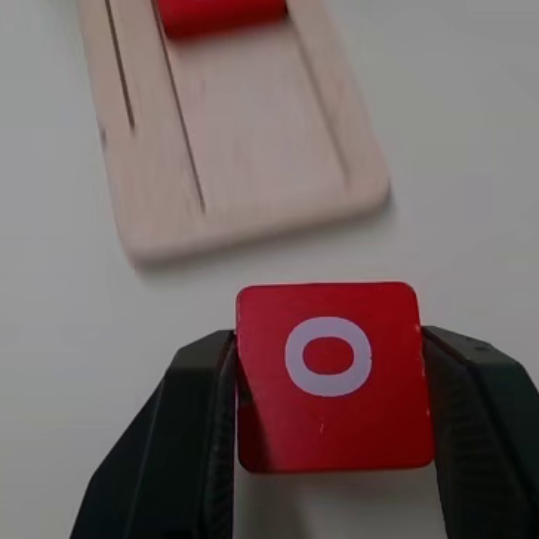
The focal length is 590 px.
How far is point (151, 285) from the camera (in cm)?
13.5
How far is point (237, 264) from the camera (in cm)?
13.6
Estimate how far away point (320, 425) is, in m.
0.091
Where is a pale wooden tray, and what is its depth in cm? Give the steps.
Pixel: (236, 134)
Edges: (96, 102), (343, 57)
Size in pixels = sqrt((343 - 96)^2 + (102 - 57)^2) = 251 px
Actual size: about 6.2 cm
Distance from the camera = focal length * actual size / size in pixels = 590 * 6.2 / 251 = 14.6 cm
